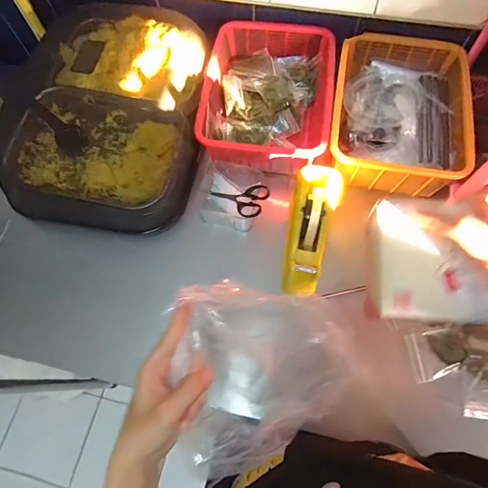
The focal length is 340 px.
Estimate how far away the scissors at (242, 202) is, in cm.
59.5
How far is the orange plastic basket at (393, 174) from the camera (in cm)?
63.1
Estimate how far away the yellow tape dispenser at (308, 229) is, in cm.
52.8
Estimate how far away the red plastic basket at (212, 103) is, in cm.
65.9
